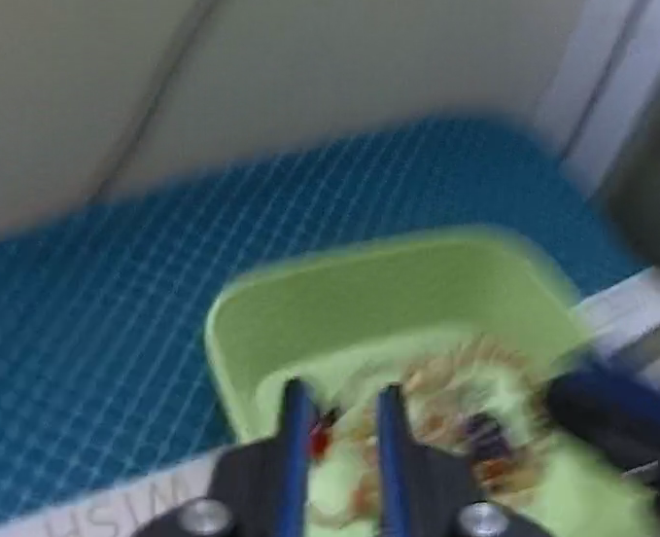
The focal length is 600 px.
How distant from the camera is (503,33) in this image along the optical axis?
0.40 metres

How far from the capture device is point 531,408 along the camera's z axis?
10.67 inches

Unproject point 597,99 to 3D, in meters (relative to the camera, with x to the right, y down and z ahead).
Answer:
(0.225, -0.142, 0.456)

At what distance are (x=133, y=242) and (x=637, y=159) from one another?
39.9 centimetres

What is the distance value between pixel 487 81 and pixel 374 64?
0.12 metres

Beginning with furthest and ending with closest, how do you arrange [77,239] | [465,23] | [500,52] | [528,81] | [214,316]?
[528,81], [500,52], [465,23], [77,239], [214,316]

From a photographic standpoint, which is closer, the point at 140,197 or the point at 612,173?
the point at 140,197

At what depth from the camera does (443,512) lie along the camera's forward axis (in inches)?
3.37

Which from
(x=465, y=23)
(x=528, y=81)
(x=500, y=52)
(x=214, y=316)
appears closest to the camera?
(x=214, y=316)

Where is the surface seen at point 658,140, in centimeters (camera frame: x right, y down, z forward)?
(27.0, -10.5, 43.2)

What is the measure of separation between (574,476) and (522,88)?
0.32 m

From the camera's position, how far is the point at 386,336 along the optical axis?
0.29m

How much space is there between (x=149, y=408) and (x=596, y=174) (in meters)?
0.42

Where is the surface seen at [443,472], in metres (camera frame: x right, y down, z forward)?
(0.019, 0.034, 0.095)

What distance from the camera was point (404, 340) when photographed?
296 mm

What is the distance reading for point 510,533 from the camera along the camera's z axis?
7.6cm

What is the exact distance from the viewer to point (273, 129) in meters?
0.35

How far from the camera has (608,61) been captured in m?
0.43

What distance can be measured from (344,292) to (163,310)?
0.09m

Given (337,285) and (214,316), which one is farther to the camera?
(337,285)

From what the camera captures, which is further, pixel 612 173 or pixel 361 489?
pixel 612 173

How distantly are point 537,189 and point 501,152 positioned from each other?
0.127 feet

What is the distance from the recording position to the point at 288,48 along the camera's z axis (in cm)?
31.4
